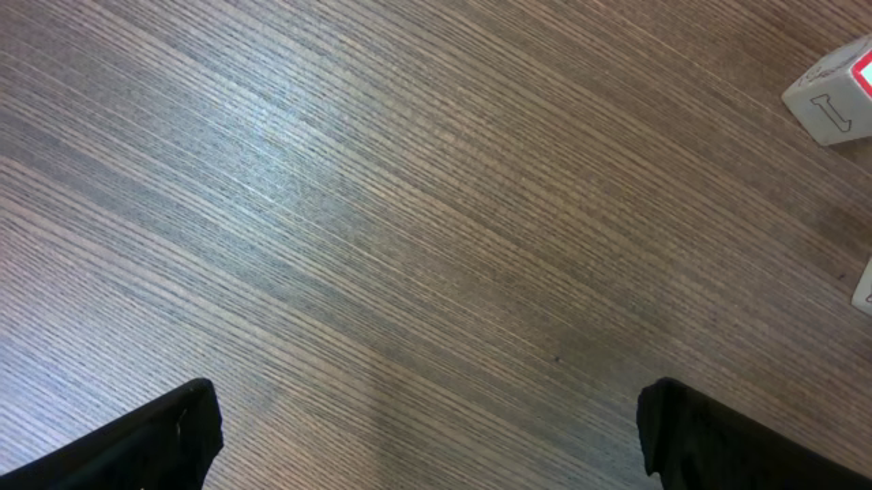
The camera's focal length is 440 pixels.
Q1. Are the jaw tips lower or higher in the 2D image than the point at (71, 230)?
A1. lower

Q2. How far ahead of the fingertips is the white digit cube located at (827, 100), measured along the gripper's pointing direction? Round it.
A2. around 11 centimeters

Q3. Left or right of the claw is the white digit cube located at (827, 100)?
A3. right

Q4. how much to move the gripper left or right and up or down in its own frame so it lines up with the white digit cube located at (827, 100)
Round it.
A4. 16 centimeters to the right and 5 centimeters up

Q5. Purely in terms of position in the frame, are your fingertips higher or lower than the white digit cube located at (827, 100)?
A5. lower

